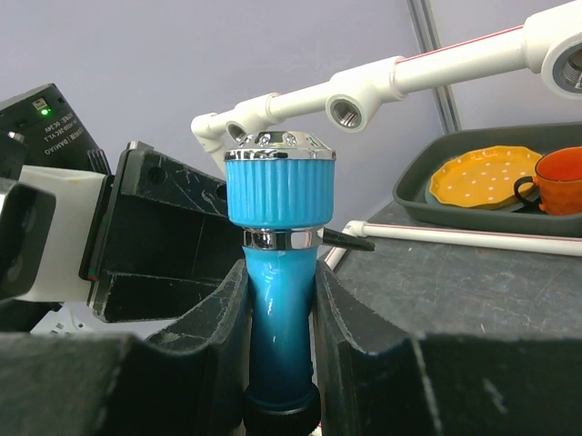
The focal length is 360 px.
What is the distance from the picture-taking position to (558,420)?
0.029 m

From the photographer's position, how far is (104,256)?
0.148m

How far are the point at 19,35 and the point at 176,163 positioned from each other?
53.2 centimetres

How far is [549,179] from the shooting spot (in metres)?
0.519

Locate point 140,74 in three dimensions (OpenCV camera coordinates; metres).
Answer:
(-0.247, -0.239, 0.586)

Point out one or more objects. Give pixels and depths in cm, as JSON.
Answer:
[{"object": "knob", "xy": [280, 186], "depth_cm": 10.7}, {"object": "orange cup", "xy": [561, 182], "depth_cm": 50.5}]

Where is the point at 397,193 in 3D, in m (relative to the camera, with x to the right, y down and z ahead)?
(0.220, -0.052, 0.720)

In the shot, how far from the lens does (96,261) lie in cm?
15.2

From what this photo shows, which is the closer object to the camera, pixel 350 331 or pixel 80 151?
pixel 350 331

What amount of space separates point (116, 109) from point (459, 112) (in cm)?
74.6

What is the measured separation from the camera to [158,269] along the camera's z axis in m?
0.162

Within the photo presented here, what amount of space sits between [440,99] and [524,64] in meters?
0.686

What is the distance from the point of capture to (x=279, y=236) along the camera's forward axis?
0.112m

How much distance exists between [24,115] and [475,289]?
57.4 centimetres

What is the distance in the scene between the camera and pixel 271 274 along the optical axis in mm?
113

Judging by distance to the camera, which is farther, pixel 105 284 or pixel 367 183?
pixel 367 183

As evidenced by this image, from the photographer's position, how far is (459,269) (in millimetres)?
579

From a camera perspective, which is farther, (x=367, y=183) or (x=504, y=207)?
(x=367, y=183)
